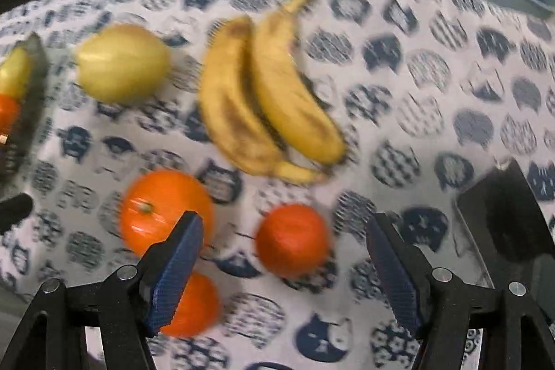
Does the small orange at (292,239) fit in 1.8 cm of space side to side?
no
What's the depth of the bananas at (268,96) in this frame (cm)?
Roughly 19.7 cm from the viewpoint.
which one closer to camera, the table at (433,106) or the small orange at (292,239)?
The small orange, I think.
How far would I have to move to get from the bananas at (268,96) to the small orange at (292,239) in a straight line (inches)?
It's about 3.9 in.
